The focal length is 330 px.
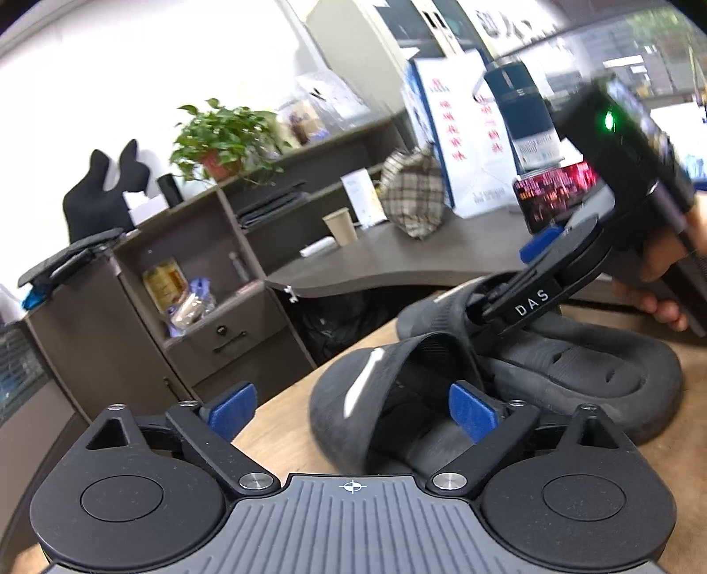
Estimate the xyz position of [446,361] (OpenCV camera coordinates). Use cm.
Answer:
(6.6, 4.1, 23.1)

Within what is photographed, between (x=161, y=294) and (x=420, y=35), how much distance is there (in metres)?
1.561

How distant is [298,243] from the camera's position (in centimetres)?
138.0

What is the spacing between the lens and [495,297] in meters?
0.199

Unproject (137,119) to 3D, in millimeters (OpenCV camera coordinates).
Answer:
(-944, -805, 1029)

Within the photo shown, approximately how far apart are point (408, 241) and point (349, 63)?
3.686 feet

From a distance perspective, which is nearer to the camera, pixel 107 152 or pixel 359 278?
pixel 359 278

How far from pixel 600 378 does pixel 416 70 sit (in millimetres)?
554

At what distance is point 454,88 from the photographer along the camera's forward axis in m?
0.475

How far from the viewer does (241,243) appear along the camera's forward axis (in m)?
1.031

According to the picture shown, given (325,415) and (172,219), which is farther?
(172,219)

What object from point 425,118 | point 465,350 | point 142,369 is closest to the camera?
point 465,350

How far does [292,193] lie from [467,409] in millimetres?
1032

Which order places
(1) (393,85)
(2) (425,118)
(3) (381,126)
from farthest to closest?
(3) (381,126)
(1) (393,85)
(2) (425,118)

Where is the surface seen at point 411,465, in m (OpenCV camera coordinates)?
(0.036, 0.105, 0.195)

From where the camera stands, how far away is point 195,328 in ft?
3.130

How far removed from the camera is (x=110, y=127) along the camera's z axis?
38.28 inches

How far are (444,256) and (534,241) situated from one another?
23.5 centimetres

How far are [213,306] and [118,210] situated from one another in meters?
0.531

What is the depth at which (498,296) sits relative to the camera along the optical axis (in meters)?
0.194

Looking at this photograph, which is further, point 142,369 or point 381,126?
point 381,126

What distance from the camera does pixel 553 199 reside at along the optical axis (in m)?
0.348

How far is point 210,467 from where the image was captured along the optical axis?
0.064 meters
